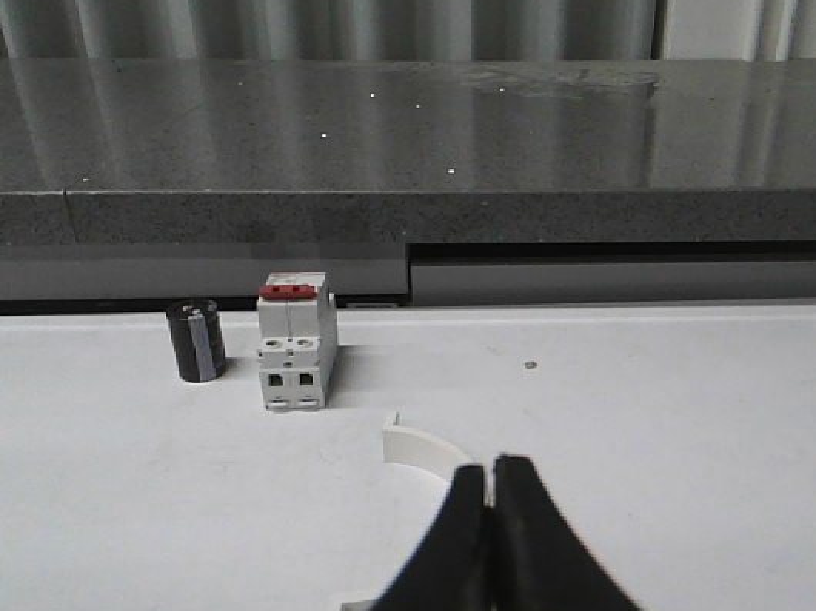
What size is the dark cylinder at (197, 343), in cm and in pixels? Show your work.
Actual span ≈ 5.2 cm
Edge pixels: (189, 299), (205, 380)
Span in pixels = √((205 − 189)² + (380 − 299)²) = 83 px
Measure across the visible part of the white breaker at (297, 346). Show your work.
Actual span ≈ 8.1 cm
Edge pixels: (297, 273), (297, 408)
Span in pixels = 408 − 273 = 135 px
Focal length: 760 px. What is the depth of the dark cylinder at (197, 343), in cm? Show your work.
Distance from the camera = focal length × actual span / span in pixels = 760 × 5.2 / 83 = 47.6 cm
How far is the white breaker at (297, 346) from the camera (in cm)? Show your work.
Distance from the camera = focal length × actual span / span in pixels = 760 × 8.1 / 135 = 45.6 cm
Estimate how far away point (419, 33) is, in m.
1.102
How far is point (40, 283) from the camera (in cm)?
55.6
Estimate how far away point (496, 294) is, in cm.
57.5
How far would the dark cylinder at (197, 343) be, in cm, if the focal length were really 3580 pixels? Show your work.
Distance from the camera = focal length × actual span / span in pixels = 3580 × 5.2 / 83 = 224.3 cm
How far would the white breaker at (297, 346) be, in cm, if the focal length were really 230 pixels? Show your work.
Distance from the camera = focal length × actual span / span in pixels = 230 × 8.1 / 135 = 13.8 cm
